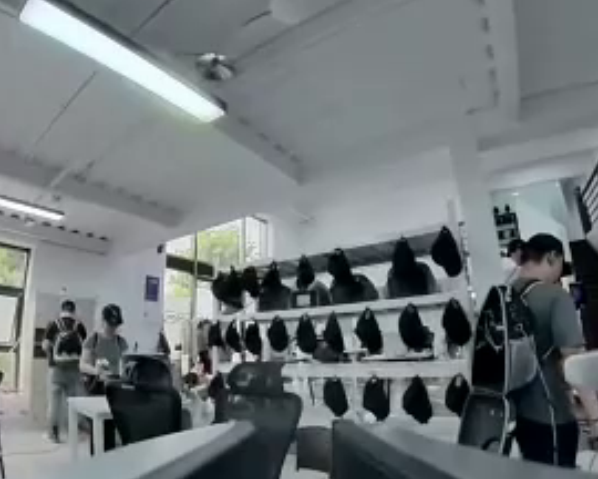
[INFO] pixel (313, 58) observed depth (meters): 1.94
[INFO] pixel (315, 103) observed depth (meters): 2.35
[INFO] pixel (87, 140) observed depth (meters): 2.49
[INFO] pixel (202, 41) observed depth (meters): 1.75
